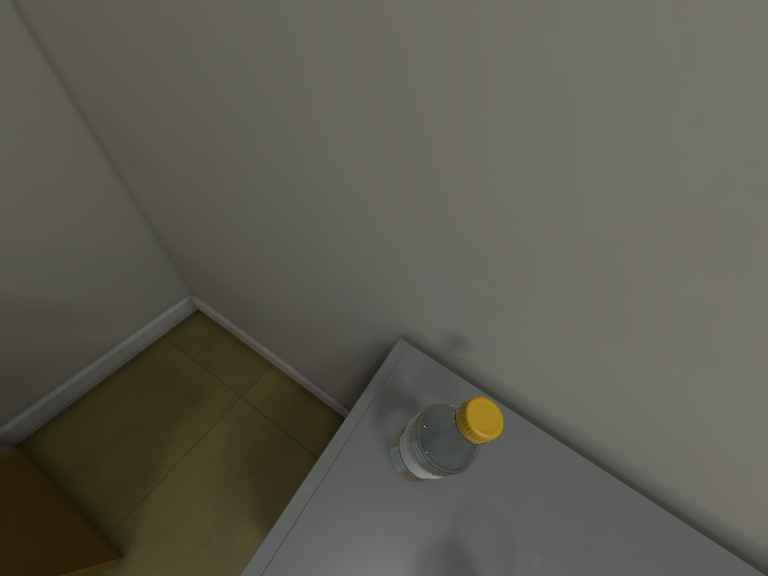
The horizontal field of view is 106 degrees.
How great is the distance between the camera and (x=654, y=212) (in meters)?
0.225

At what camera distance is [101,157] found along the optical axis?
73.5cm

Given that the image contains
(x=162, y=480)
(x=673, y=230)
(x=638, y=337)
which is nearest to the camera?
(x=673, y=230)

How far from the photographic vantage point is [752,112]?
171 mm

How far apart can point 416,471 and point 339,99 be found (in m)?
0.399

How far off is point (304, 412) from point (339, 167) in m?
1.027

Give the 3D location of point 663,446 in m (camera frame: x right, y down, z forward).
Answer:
(0.360, 0.204, 0.374)

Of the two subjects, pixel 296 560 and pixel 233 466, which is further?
pixel 233 466

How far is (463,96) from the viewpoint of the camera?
243mm

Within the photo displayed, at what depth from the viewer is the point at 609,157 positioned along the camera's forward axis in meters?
0.218

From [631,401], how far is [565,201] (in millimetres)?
278

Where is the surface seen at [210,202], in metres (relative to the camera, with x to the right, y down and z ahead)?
(-0.364, -0.180, 0.610)

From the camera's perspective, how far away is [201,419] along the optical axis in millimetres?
1055

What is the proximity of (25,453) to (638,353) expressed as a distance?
1587 mm

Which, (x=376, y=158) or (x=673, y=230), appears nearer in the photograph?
(x=673, y=230)

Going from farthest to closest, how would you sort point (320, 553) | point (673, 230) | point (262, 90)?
point (262, 90)
point (320, 553)
point (673, 230)

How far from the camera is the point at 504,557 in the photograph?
344mm

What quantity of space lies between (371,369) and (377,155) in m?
0.534

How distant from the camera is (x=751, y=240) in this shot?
206 mm

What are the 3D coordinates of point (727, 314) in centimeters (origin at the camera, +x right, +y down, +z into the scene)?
(28.7, 2.2, 24.3)

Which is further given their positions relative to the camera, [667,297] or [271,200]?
[271,200]

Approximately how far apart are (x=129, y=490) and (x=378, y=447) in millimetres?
1035

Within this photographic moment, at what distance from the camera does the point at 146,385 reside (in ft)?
3.565
